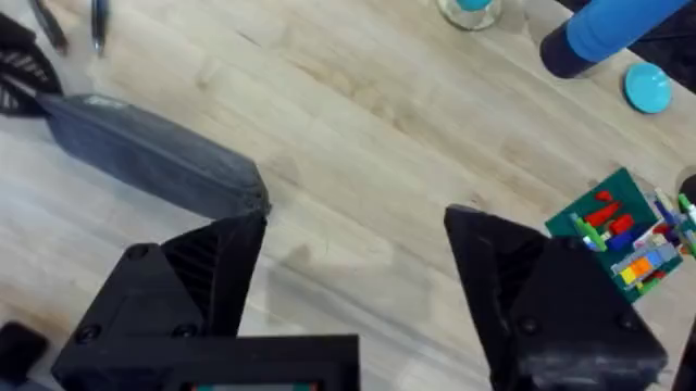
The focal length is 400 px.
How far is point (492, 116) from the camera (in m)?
0.554
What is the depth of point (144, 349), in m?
0.101
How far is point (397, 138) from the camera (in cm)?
52.3
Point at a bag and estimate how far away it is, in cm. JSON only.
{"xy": [152, 163], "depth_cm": 38.5}
